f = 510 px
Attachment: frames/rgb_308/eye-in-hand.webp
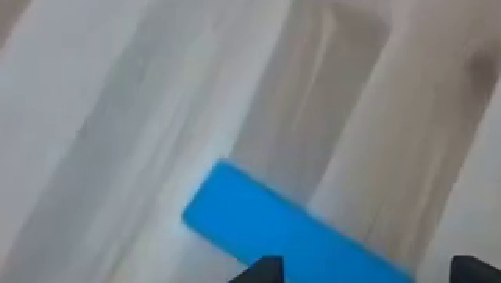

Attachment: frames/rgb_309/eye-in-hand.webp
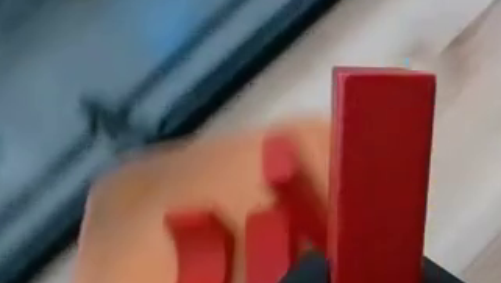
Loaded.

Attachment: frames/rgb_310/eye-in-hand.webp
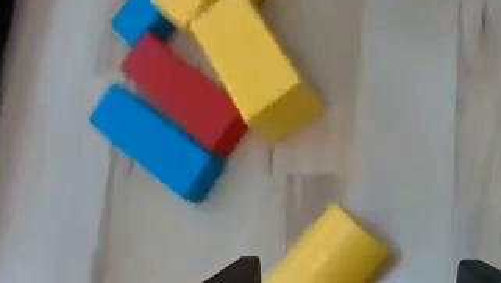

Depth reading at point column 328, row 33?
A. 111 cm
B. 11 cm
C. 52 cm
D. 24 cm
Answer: D. 24 cm
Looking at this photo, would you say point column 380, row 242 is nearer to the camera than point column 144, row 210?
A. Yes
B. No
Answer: A. Yes
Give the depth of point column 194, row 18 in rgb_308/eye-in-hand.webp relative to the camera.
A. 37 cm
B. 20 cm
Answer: B. 20 cm
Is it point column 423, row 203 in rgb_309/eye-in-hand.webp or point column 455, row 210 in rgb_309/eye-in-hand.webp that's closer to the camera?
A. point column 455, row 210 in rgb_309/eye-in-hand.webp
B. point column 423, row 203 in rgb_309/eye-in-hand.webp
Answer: B. point column 423, row 203 in rgb_309/eye-in-hand.webp
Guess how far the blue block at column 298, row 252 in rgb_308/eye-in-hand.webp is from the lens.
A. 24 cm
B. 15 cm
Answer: B. 15 cm
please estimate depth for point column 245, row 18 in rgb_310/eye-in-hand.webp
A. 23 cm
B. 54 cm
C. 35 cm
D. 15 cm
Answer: A. 23 cm
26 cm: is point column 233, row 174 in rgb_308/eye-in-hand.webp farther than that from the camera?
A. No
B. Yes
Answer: A. No
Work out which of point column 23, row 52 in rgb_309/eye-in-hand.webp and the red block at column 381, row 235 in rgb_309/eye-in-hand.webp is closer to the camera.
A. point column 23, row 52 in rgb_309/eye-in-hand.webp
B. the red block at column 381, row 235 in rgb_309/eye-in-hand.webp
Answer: B. the red block at column 381, row 235 in rgb_309/eye-in-hand.webp
